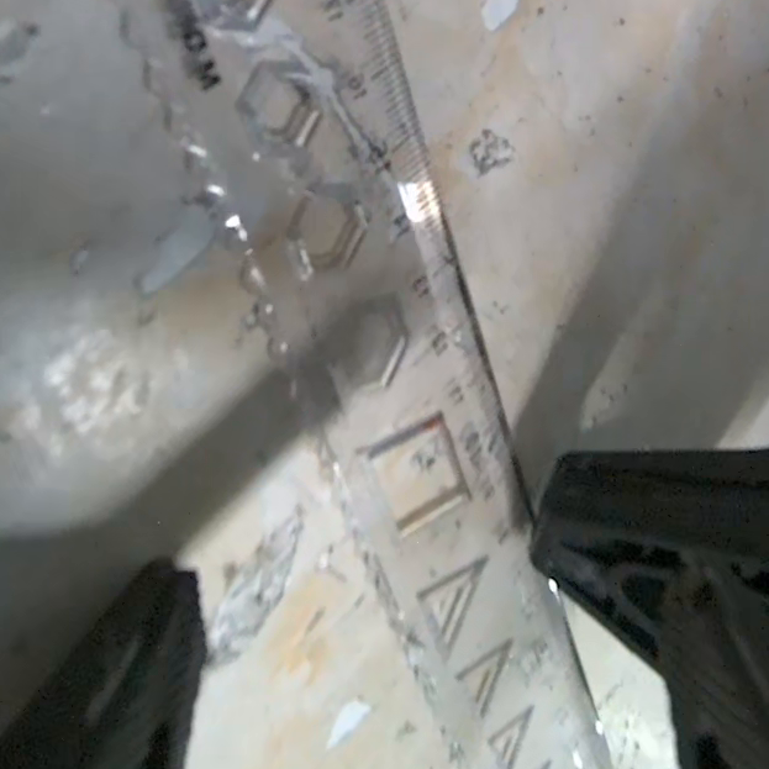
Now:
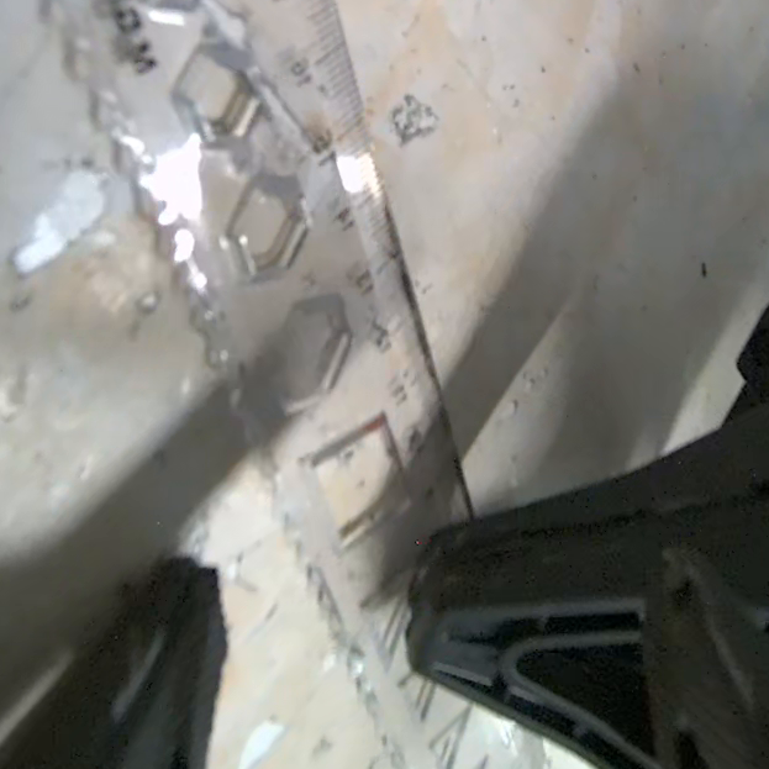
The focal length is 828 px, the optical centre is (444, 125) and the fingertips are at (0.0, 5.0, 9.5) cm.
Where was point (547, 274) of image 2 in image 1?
[624, 295]
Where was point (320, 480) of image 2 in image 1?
[377, 472]
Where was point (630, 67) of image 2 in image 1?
[711, 92]
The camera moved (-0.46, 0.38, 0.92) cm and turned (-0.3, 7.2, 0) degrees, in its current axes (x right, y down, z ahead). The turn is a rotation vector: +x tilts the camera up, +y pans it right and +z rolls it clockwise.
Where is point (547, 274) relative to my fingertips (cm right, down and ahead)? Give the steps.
In image 1: (624, 295)
Lens distortion: small
Without the rotation = (624, 295) rotated by (0.3, -7.2, 0) degrees = (517, 287)
Disparity in x = 517 - 547 = -30 px
Pixels from centre = 517 - 444 = 73 px
Depth = (focal length × move right - pixels from centre × move ahead) / disparity = (828 × (-0.46) - 73 × 0.92) / (-30) = (-380.88 - 67.16) / (-30) = -448.04 / (-30) = 14.9 cm
Right of the camera ≈ 1.9 cm
Down from the camera ≈ 2.5 cm
From the fingertips = (right, down, depth) - fingertips = (1.9, 2.5, 14.9) - (0.0, 5.0, 9.5) = (1.9, -2.5, 5.4) cm
Between the fingers? no
